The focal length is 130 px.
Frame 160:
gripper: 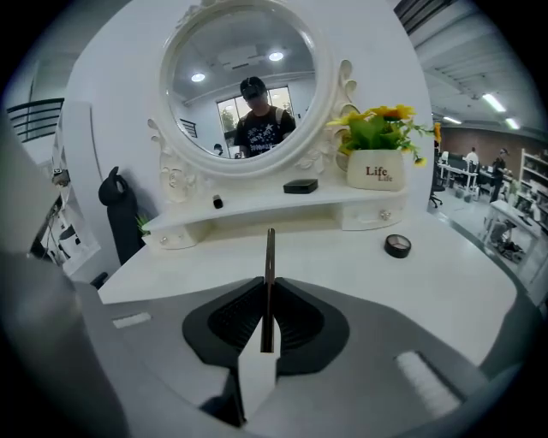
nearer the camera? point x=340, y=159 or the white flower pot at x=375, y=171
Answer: white flower pot at x=375, y=171
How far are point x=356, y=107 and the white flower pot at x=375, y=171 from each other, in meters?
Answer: 0.188
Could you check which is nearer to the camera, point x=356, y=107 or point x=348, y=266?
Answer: point x=348, y=266
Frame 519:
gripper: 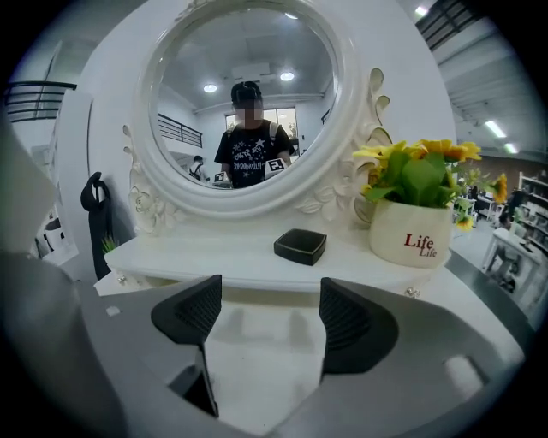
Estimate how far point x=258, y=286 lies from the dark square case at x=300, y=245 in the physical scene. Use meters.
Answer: 0.076
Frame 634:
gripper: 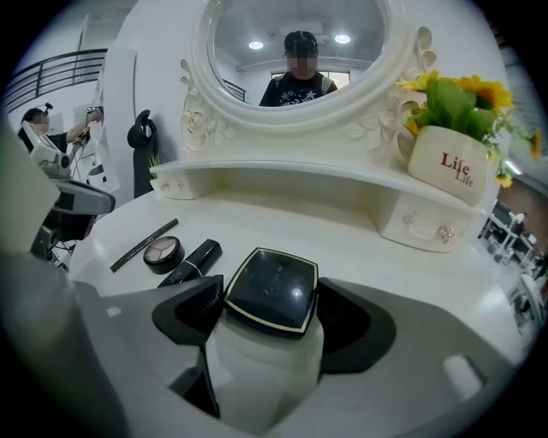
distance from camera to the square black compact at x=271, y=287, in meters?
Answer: 0.099
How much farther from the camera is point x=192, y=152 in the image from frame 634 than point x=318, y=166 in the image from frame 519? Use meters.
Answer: 0.153
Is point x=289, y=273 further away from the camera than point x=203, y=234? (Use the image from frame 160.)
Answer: No
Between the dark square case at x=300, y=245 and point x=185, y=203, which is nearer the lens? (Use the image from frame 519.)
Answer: dark square case at x=300, y=245
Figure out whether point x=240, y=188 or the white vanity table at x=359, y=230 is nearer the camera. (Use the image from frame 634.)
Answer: white vanity table at x=359, y=230
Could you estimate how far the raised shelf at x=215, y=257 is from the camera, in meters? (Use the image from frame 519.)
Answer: 0.193
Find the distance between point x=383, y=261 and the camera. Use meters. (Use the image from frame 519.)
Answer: 0.137
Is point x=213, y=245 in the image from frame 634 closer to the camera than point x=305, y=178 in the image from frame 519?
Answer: Yes
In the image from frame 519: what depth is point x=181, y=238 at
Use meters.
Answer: 0.267
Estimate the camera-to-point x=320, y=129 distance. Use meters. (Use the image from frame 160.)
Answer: 0.267
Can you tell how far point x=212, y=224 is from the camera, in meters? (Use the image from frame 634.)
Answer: 0.200
